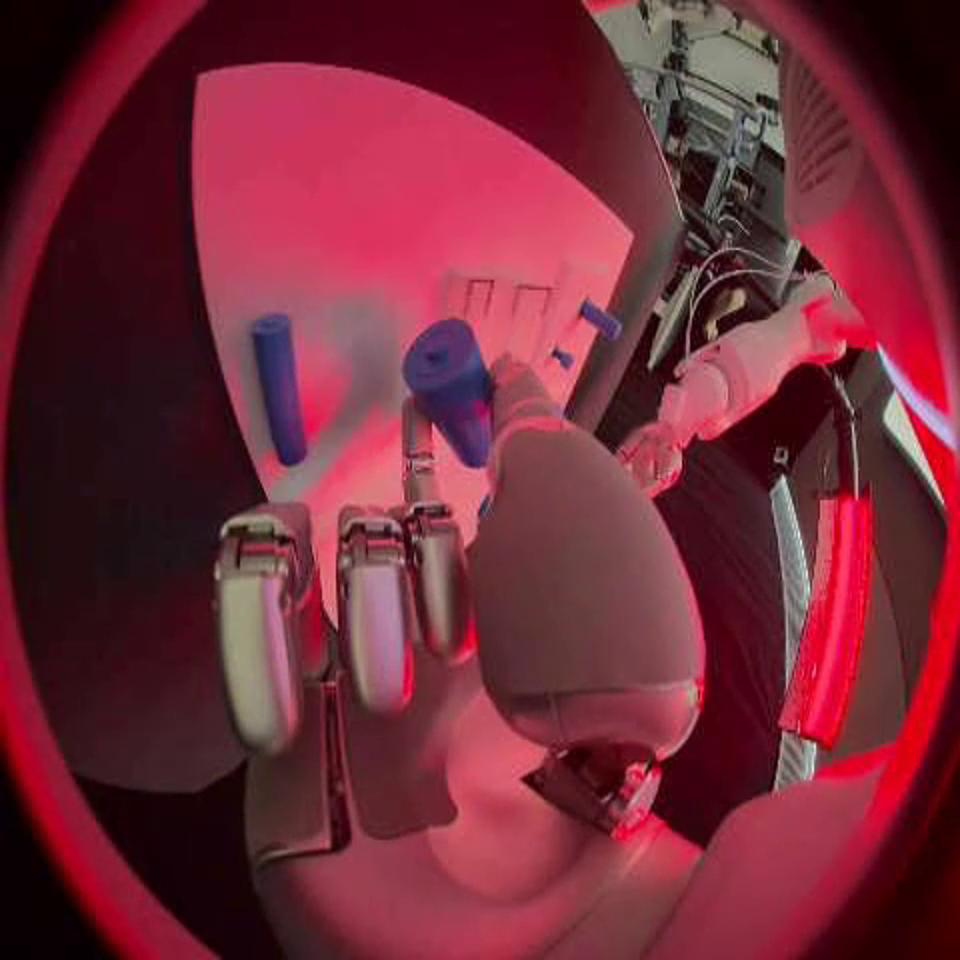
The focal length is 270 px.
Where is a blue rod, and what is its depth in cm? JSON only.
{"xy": [279, 387], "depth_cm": 8.0}
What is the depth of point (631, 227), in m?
0.234
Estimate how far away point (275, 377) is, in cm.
7.8
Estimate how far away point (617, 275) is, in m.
0.274
